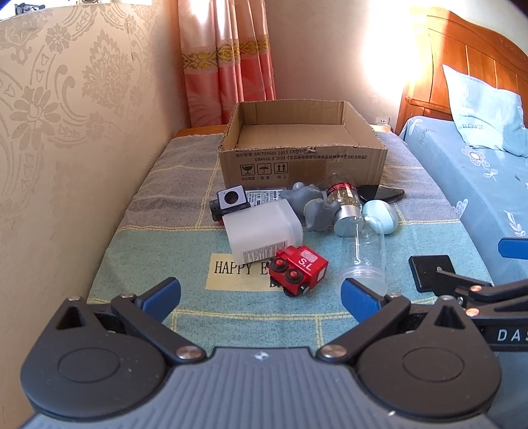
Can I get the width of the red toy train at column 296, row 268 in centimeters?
5.5 cm.
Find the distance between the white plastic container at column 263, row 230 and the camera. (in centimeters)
27.4 cm.
